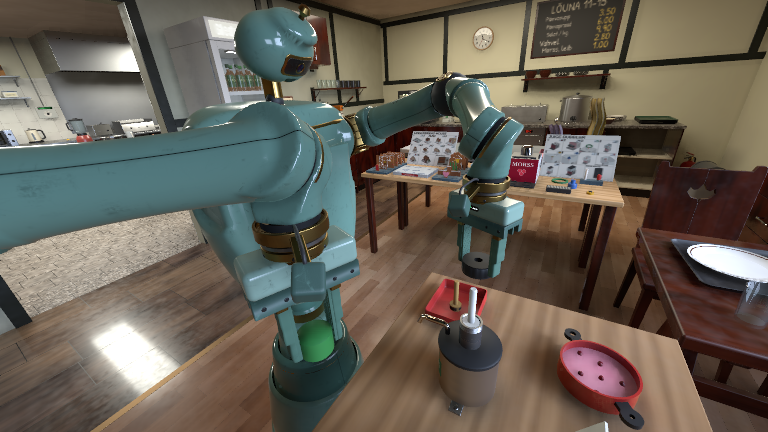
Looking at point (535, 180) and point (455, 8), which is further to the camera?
point (455, 8)

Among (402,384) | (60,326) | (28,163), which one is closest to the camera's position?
(28,163)

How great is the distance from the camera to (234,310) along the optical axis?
80.95 inches

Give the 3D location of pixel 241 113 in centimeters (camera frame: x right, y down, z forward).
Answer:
(-11.5, -8.2, 23.3)

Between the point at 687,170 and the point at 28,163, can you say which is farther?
the point at 687,170

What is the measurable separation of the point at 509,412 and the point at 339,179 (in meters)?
0.616

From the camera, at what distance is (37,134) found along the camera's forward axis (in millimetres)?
4927

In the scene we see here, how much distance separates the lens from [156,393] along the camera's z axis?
149.9 centimetres

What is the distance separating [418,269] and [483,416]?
186.0cm

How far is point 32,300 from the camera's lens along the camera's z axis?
229.6 centimetres

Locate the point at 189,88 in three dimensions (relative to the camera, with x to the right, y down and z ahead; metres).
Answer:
(-1.703, -1.116, 2.530)

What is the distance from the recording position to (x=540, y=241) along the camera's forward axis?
106.67 inches

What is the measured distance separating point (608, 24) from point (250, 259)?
4.954 meters

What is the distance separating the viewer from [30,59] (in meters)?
4.892

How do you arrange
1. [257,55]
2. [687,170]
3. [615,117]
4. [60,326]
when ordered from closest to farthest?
[257,55] < [687,170] < [60,326] < [615,117]

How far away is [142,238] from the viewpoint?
3.251 metres

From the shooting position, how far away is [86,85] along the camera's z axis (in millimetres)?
5486

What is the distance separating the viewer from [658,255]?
3.568 feet

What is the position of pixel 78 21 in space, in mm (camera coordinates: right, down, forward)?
(-4289, -2731, 4058)

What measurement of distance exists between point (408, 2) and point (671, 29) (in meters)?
3.167

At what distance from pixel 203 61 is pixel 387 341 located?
2.637 m

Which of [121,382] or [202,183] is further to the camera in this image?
[121,382]

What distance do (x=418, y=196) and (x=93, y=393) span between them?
3.429 meters
